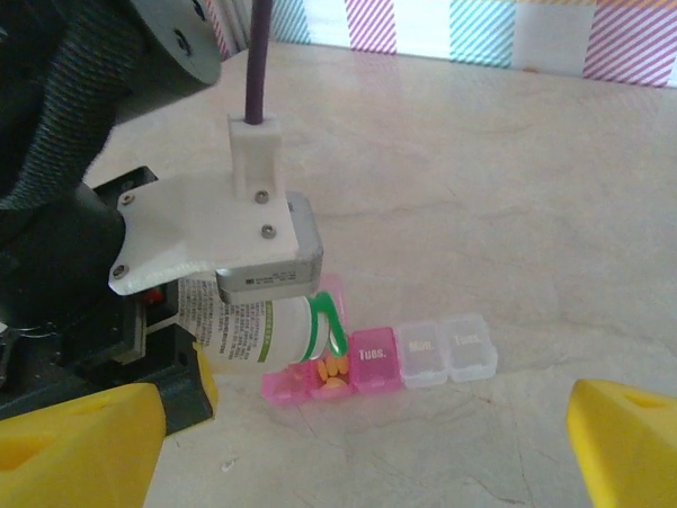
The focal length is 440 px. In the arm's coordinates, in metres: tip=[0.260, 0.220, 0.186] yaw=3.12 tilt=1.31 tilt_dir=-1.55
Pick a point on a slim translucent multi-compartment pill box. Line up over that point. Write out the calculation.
Slim translucent multi-compartment pill box: at (422, 362)
Going straight down, the gripper lands: below the image
Error right in the image ≈ 0.017 m
Error up in the image ≈ 0.111 m
Image right, in the arm's axes = (cos(yaw), sin(yaw)) = (cos(3.12), sin(3.12)) = (-1.000, 0.022)
Image up, in the arm's axes = (-sin(yaw), cos(yaw)) = (-0.022, -1.000)
Move = error right * image right + error up * image up = 0.017 * (-1.000, 0.022) + 0.111 * (-0.022, -1.000) = (-0.019, -0.111) m
New position = tip + move = (0.260, 0.220) + (-0.019, -0.111) = (0.241, 0.109) m
Length of the move = sqrt((-0.019)^2 + (-0.111)^2) = 0.113 m
Lined up to begin with (within 0.02 m)? 0.113 >= 0.02, so no
